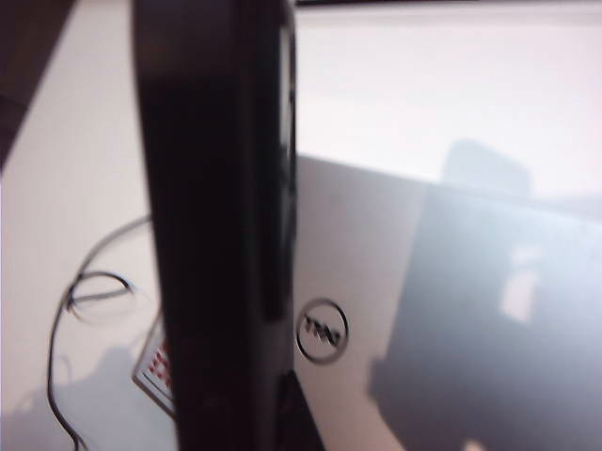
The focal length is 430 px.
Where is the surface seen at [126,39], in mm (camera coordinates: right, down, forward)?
(-248, -255, 593)

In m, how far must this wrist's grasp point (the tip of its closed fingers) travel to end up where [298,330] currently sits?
0.202

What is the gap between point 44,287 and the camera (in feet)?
1.759

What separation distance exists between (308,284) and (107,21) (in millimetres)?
572

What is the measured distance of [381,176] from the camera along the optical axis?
291 mm

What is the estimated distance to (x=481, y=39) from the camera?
0.299 metres

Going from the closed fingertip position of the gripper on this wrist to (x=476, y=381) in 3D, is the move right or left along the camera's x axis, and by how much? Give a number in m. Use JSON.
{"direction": "right", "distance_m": 0.098}

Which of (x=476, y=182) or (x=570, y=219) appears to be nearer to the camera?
(x=570, y=219)

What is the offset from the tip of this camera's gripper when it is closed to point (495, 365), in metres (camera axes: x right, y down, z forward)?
(0.107, 0.036, 0.128)

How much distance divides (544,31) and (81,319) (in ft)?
1.646

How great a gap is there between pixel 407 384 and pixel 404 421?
20 mm

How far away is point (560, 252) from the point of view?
22.1 centimetres

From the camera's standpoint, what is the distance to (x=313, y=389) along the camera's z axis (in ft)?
0.907

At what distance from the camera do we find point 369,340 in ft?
0.869

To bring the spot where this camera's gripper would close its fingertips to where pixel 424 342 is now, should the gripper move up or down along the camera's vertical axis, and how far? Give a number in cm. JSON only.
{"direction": "down", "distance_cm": 3.1}

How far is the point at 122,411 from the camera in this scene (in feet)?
1.302

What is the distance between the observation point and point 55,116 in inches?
25.85

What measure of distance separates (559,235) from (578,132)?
0.231 ft

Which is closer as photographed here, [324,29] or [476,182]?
[476,182]

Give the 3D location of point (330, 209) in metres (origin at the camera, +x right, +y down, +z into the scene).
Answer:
(0.017, -0.011, 0.306)

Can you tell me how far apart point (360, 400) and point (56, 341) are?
0.391 m

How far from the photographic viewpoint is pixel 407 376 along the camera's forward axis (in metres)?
0.246

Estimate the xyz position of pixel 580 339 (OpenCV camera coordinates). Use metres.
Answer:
(0.132, 0.056, 0.207)

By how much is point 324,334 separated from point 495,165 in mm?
154

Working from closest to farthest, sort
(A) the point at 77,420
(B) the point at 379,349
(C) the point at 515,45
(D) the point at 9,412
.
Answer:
1. (A) the point at 77,420
2. (B) the point at 379,349
3. (C) the point at 515,45
4. (D) the point at 9,412

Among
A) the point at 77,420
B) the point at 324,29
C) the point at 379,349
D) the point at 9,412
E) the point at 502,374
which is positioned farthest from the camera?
the point at 9,412

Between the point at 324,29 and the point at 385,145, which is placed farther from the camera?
the point at 324,29
